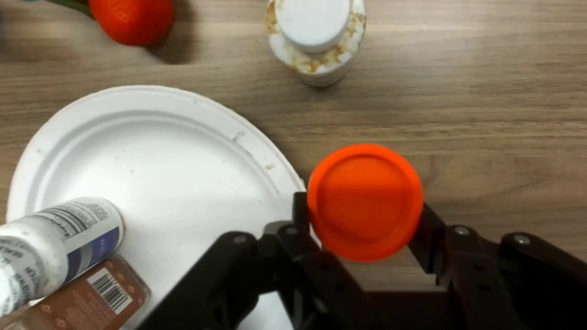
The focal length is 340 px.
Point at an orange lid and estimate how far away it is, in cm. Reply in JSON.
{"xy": [365, 202], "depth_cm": 15.0}
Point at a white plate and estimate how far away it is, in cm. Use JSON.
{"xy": [192, 170], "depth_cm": 22.9}
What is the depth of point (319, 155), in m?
0.22
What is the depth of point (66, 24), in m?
0.22
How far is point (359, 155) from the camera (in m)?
0.15
